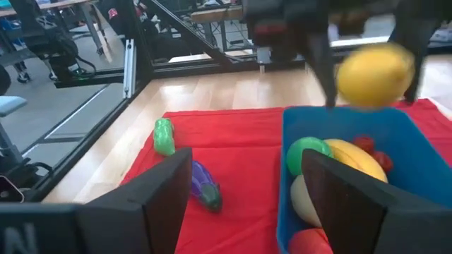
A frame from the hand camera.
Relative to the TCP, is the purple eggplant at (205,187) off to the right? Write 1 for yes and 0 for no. 0
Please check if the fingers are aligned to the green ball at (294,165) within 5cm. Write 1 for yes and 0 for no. 0
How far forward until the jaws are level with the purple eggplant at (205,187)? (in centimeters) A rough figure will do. 11
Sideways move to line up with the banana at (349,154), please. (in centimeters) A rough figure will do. right by 12
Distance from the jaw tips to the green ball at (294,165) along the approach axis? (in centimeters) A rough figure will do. 11
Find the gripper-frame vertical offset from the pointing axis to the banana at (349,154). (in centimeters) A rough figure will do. down by 6
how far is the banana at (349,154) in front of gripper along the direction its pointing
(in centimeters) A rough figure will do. 12
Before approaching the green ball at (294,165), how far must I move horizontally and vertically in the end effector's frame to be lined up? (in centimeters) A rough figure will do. right by 6 and down by 7
